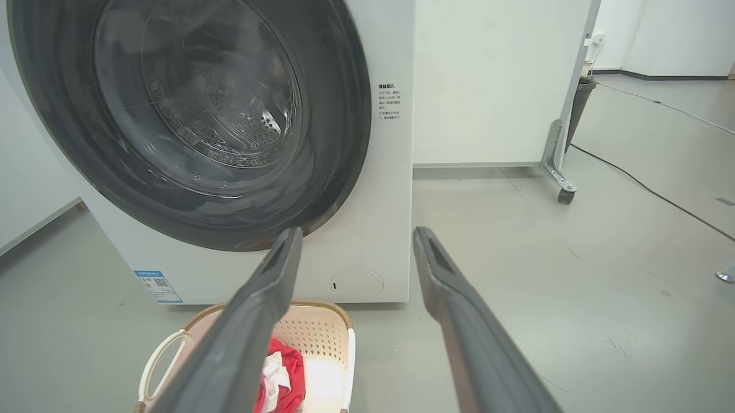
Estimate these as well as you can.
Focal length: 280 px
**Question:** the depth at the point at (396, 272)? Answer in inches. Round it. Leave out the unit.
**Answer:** 23

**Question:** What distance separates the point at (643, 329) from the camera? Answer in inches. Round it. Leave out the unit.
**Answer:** 22

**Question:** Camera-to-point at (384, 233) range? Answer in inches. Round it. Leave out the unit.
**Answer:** 21

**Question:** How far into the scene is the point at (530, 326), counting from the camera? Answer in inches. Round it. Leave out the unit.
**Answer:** 23

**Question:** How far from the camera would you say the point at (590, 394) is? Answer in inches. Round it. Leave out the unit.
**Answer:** 19

